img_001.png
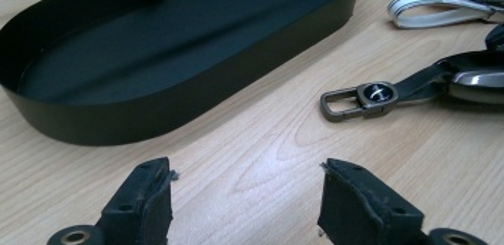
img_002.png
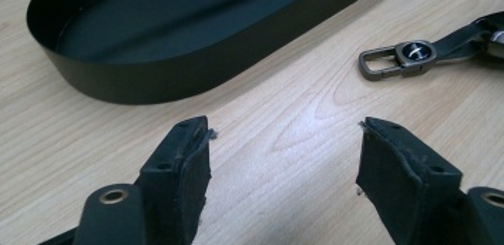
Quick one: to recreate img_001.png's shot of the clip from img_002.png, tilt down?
no
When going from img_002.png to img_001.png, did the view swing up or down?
up
